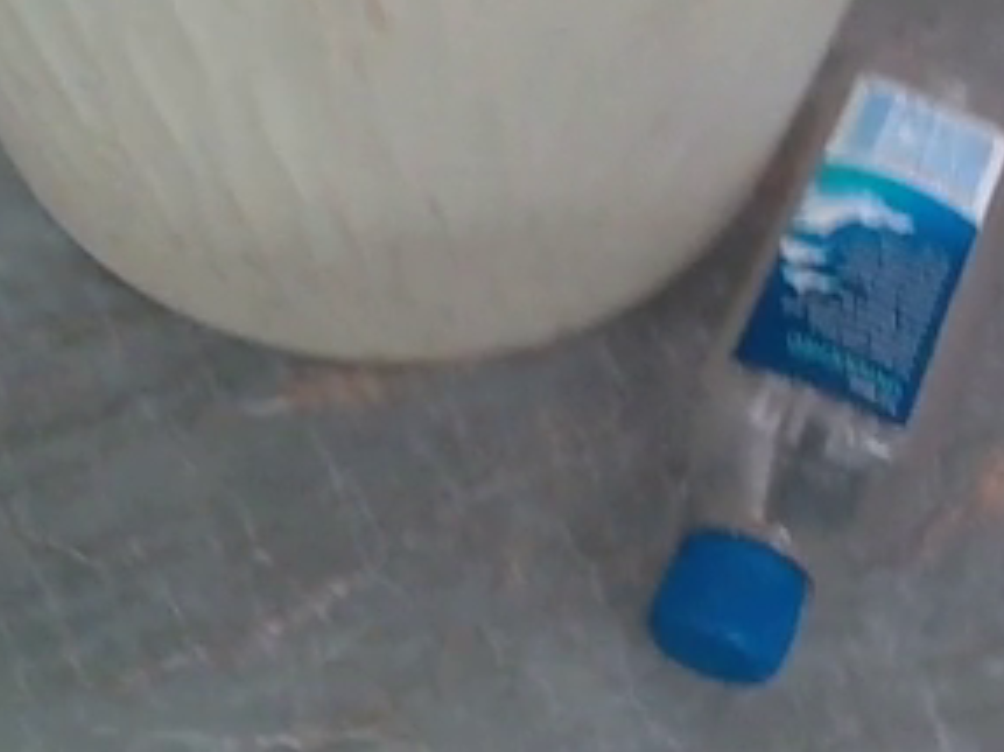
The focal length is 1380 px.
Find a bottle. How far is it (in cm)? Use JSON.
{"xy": [851, 309], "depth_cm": 30.1}
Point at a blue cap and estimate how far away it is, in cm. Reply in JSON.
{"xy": [729, 599], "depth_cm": 28.2}
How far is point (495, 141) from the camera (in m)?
0.250
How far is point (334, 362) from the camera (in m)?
0.336
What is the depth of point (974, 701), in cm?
32.3
